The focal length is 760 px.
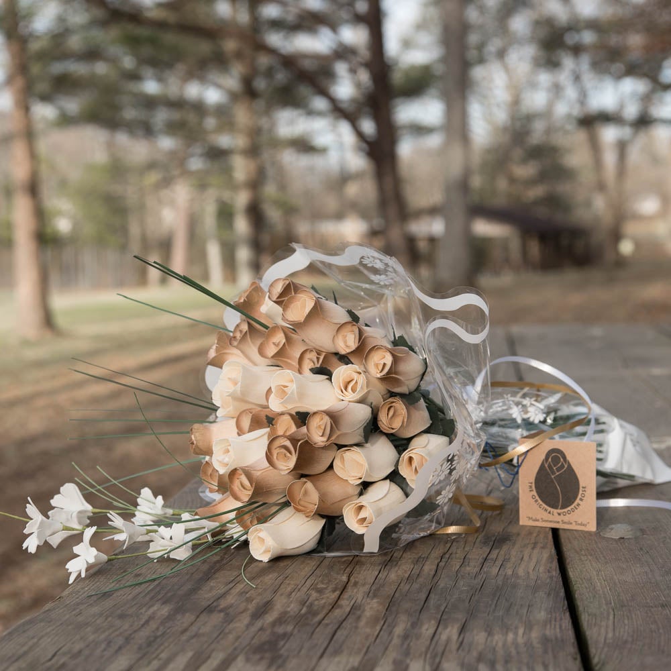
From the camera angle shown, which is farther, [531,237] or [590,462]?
[531,237]

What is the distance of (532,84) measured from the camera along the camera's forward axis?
27422 mm

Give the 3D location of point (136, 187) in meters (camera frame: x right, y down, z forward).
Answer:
(-4.31, -3.21, 16.48)

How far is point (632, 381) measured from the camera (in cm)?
211

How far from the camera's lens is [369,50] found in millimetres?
10203

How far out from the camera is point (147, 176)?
14234 millimetres

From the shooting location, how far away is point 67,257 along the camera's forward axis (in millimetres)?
21125

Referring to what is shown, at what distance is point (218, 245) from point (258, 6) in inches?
493

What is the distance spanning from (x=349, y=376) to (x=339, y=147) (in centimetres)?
2114

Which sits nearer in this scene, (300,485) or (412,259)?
(300,485)

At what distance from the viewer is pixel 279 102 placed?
1371 centimetres

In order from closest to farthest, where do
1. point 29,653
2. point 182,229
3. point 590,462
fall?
1. point 29,653
2. point 590,462
3. point 182,229

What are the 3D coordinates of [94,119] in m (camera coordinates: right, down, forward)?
(-3.78, -3.39, 11.95)

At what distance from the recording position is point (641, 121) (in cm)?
1473

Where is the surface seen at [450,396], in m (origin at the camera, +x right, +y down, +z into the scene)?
(0.14, 0.07, 0.93)

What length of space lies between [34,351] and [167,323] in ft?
10.7

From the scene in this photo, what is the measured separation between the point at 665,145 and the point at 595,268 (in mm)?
18473

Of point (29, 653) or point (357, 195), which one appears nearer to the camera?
point (29, 653)

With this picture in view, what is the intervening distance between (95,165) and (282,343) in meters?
21.5

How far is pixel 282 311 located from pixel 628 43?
13128 millimetres

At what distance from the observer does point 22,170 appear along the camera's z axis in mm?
10312

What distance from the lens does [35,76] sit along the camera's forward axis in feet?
35.5

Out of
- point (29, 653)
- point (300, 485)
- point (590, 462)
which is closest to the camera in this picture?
point (29, 653)
